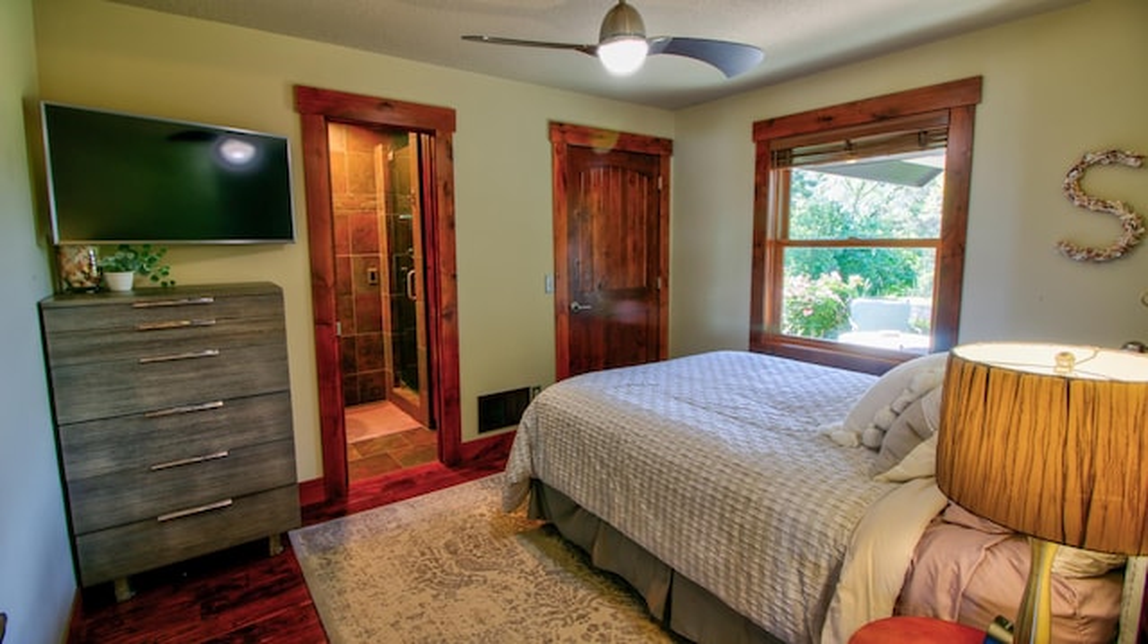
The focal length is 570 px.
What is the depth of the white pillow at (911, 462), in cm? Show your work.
Edges: (878, 479), (936, 434)
True size ≈ 20.2 cm
Size in the image = √((936 − 878)² + (479 − 434)²) = 73 px
Depth = focal length × true size / size in the image = 570 × 20.2 / 73 = 157.7 cm
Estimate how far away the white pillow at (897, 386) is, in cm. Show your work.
Edges: (843, 428), (947, 353)
True size ≈ 44.0 cm
Size in the image = √((947 − 843)² + (428 − 353)²) = 128 px
Depth = focal length × true size / size in the image = 570 × 44.0 / 128 = 195.9 cm
